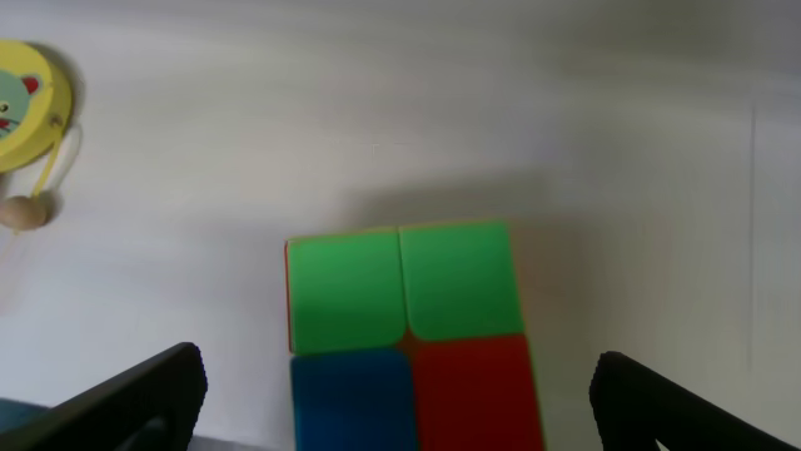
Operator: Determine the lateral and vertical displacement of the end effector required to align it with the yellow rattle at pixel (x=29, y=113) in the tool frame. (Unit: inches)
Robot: Left: 5.4 in, then up: 1.6 in
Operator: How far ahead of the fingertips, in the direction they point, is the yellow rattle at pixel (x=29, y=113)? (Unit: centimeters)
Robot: 7.6 cm
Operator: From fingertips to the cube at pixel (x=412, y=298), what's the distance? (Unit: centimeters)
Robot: 1.5 cm
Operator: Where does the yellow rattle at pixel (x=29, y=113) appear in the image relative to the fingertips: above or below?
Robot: Above
